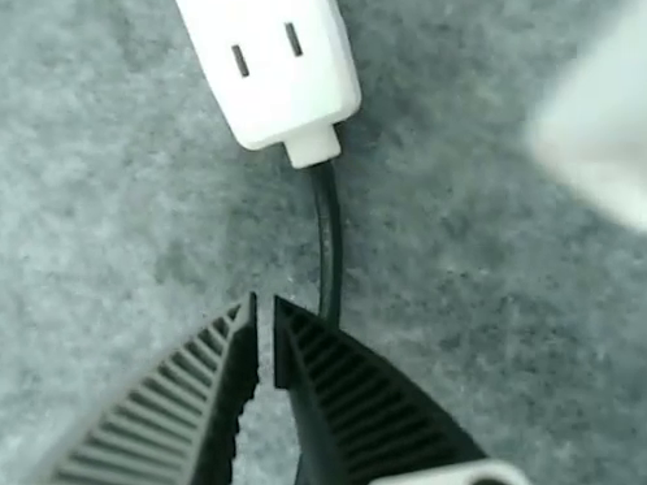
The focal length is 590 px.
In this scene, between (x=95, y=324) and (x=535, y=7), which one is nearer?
(x=535, y=7)

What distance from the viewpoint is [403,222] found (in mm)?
136

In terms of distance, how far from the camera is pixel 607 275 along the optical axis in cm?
13.0

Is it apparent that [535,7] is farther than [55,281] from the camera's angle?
No

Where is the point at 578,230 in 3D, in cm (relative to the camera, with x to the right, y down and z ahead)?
(5.7, -0.3, 13.1)

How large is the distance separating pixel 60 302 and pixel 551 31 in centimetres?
13.5

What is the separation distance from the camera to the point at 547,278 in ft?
0.434

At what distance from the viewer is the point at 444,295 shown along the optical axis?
0.136 metres

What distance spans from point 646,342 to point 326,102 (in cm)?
8.7

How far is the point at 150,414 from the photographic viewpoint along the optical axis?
0.091 m

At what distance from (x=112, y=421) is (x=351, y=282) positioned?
0.065 metres

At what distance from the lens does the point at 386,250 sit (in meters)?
0.137

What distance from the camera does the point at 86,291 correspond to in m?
0.151

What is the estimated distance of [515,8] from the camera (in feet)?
0.422

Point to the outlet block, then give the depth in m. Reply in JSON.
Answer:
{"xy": [256, 24], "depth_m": 0.116}

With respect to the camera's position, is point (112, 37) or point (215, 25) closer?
point (215, 25)

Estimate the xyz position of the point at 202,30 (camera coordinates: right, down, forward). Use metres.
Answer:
(-0.025, -0.043, 0.118)

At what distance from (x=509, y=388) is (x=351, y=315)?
0.040 metres
